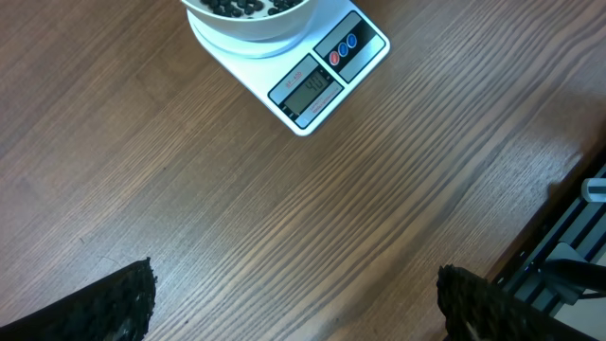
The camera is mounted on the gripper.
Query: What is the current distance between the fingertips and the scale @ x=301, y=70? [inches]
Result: Looks like 10.7 in.
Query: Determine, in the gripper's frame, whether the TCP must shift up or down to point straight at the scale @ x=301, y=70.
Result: It's up.
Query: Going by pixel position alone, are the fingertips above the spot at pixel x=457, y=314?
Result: Yes.
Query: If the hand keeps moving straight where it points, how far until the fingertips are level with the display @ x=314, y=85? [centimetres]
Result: Close to 26.5 cm.
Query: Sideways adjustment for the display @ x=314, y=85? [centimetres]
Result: About 1.1 cm to the right, I think.
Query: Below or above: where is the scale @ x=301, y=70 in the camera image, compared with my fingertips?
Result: In the camera image, the scale @ x=301, y=70 is above the fingertips.
